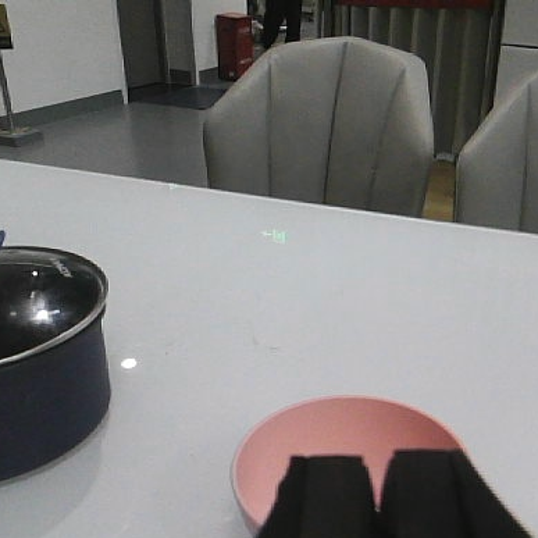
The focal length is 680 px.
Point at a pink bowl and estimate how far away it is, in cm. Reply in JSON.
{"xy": [367, 427], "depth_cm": 44.0}
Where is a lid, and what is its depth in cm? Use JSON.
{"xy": [42, 295], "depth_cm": 46.3}
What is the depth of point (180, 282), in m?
0.72
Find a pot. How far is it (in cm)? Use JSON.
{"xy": [14, 371], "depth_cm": 40.9}
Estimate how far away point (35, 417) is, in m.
0.43
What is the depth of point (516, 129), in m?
1.24
